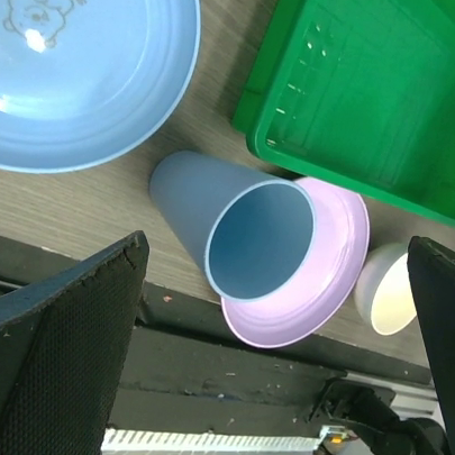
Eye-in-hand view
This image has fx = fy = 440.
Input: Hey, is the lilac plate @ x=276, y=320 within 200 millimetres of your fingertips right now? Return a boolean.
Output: false
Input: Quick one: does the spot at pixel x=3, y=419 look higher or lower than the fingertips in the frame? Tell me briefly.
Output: In the frame, the spot at pixel x=3, y=419 appears lower than the fingertips.
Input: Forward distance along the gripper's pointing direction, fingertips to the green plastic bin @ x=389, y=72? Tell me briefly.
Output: About 333 millimetres.
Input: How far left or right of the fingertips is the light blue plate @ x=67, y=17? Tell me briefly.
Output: Best guess: 144 millimetres left.
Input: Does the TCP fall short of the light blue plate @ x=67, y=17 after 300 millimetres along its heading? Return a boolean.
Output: false
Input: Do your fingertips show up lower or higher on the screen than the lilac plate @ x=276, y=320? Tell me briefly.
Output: The fingertips are higher in the camera image.
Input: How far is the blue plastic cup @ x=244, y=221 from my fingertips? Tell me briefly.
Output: The blue plastic cup @ x=244, y=221 is 208 millimetres away.
